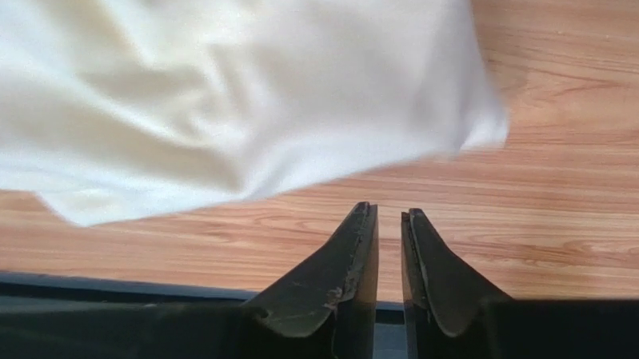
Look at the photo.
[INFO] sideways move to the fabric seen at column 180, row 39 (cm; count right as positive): -8.5
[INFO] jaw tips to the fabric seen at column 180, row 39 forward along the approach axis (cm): 8.9
